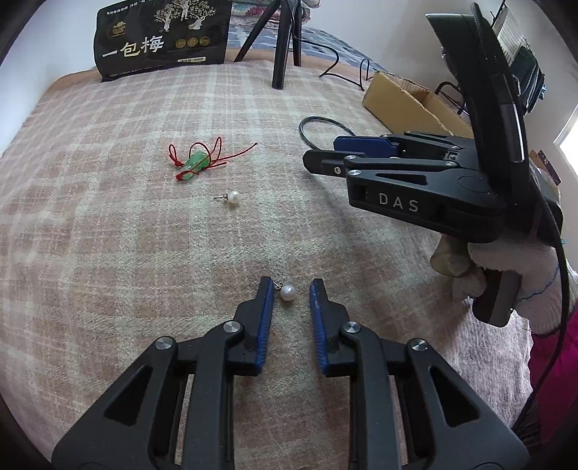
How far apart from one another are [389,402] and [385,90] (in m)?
0.319

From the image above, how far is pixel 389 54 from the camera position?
1236mm

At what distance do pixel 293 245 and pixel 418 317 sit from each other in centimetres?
10.3

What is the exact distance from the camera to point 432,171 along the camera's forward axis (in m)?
0.094

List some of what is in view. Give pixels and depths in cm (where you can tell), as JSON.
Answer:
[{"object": "pearl earring", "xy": [288, 292], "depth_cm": 11.7}, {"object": "bangle", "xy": [318, 126]}]

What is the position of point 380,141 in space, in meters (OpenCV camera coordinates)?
(0.071, -0.068, 0.154)

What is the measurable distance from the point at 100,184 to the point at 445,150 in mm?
251

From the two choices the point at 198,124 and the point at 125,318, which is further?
the point at 198,124

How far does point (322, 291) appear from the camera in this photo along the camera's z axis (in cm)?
10.6

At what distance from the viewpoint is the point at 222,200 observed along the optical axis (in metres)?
0.143

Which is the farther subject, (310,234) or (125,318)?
(310,234)

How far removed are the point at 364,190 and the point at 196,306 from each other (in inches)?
4.05

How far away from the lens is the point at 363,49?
47.62 inches

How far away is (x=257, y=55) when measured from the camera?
1.089 ft

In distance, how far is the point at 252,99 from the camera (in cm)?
22.6

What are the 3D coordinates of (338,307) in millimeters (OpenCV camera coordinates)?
(22, 35, 93)

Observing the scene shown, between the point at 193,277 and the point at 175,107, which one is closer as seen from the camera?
the point at 193,277

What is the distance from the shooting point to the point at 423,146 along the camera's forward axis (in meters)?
0.131
